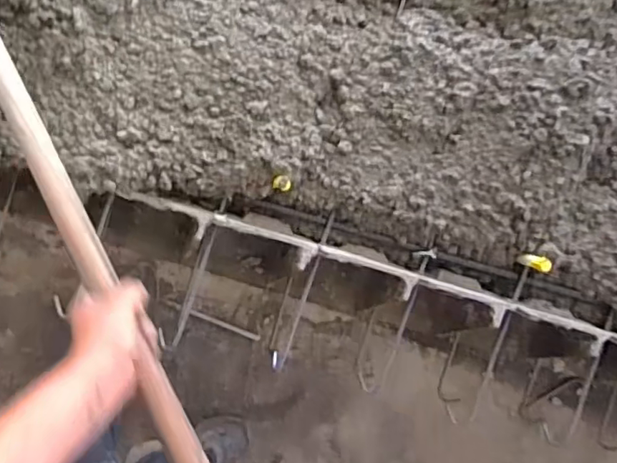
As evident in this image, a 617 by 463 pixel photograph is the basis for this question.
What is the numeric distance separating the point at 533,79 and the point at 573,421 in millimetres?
832

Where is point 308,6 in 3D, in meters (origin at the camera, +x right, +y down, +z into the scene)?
(-0.006, -0.392, 0.935)

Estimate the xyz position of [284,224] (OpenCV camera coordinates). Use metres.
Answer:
(-0.056, -0.018, 1.060)

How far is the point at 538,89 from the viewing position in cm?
104.9

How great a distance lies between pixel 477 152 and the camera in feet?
3.460

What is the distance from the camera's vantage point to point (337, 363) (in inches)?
50.73

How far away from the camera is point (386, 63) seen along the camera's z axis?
0.988m

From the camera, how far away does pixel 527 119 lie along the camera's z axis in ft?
3.474

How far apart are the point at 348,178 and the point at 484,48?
13.29 inches

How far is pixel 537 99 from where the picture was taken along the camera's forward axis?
41.41 inches

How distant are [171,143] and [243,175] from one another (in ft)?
0.449

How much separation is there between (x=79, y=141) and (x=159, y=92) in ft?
0.522

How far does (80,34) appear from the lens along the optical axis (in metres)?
0.820

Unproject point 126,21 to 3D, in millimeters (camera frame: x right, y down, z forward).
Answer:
(-307, -354, 853)

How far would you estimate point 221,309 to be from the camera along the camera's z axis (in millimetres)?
1212

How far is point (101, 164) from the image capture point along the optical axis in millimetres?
874

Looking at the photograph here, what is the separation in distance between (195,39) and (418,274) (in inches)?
23.11

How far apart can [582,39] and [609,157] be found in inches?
9.02
